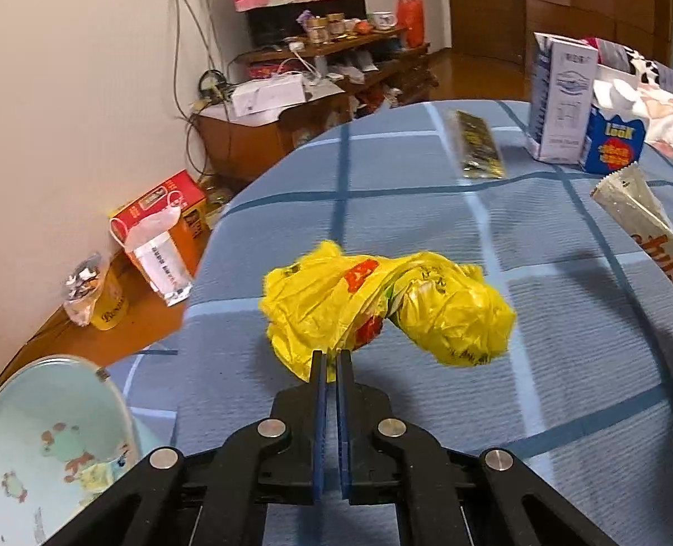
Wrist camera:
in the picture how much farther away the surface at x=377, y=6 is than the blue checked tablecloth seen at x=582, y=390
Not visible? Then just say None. 1.893 m
